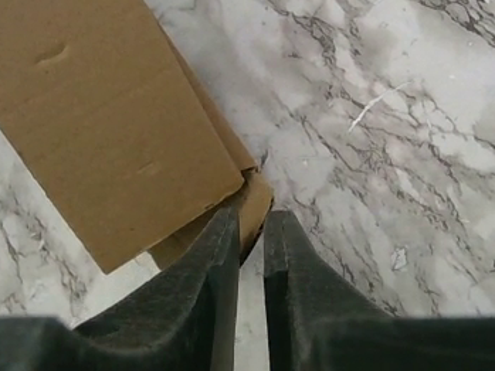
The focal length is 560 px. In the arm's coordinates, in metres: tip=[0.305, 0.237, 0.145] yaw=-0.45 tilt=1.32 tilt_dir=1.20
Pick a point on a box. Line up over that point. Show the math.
Box: at (51, 34)
Going straight down, the gripper lands at: (349, 297)
Gap right in the picture ≈ -0.045 m
Gap up in the picture ≈ 0.046 m
Picture right, in the arm's axes = (cos(yaw), sin(yaw)) = (cos(-0.45), sin(-0.45)) = (0.900, -0.435)
Picture up, in the arm's axes = (-sin(yaw), cos(yaw)) = (0.435, 0.900)
Move = gap right × picture right + gap up × picture up = -0.045 × (0.900, -0.435) + 0.046 × (0.435, 0.900) = (-0.020, 0.061) m
Goal = tip + move = (0.305, 0.237) + (-0.020, 0.061) = (0.285, 0.298) m
Length of the move = √((-0.020)² + 0.061²) = 0.064 m
Lined up to begin with (within 0.02 m)? 0.064 ≥ 0.02, so no
